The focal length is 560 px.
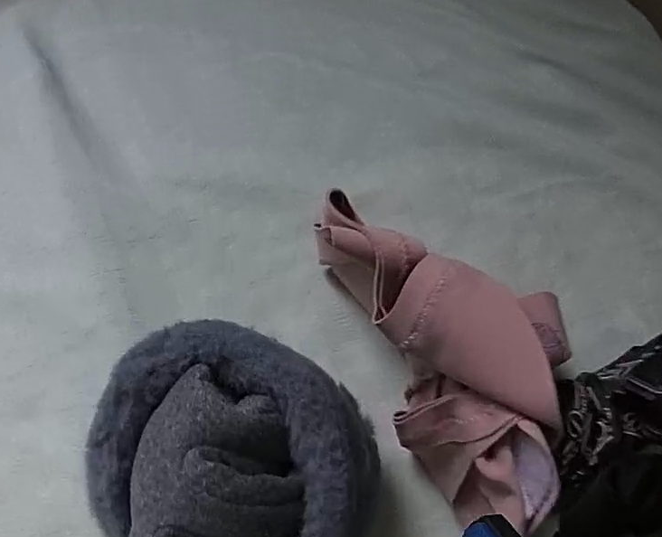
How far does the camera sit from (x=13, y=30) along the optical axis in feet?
0.898

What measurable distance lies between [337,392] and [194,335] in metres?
0.041

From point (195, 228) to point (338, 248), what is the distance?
7.3cm

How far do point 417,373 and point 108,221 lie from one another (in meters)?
0.143

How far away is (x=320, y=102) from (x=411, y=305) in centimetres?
14.5

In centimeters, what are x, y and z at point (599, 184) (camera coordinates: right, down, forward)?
(14.8, -5.0, 27.9)

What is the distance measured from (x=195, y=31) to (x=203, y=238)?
135 millimetres

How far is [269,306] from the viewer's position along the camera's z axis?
21.9cm

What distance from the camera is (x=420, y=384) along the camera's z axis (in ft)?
0.584

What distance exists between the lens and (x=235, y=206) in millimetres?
238

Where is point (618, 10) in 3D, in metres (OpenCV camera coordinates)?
(0.244, -0.220, 0.381)

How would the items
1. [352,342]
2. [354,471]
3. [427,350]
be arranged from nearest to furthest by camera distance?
[354,471], [427,350], [352,342]

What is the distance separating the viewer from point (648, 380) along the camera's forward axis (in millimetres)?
176

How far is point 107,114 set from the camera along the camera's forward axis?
253mm

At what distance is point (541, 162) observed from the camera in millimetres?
278

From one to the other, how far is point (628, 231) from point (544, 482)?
0.551 ft

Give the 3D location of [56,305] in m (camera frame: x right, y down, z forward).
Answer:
(-0.111, 0.012, 0.206)

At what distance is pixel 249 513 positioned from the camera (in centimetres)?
13.4

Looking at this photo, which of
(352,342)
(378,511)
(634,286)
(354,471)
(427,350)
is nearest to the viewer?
(354,471)

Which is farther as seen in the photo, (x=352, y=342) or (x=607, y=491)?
(x=352, y=342)

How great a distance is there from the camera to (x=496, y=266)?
0.243 m

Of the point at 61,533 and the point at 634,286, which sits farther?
the point at 634,286
